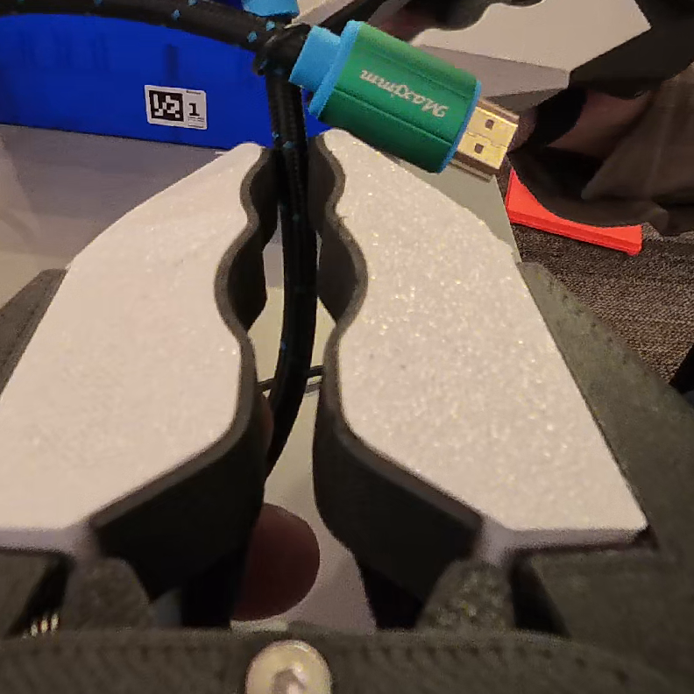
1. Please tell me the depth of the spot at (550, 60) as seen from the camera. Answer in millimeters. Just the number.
155
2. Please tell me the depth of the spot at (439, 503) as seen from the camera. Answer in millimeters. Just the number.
70
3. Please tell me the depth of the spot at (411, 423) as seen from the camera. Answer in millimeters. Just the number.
76
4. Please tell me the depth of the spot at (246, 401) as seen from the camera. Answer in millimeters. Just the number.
77
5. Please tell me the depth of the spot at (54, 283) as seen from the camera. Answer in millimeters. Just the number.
89
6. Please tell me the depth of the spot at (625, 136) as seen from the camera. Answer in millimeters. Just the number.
304
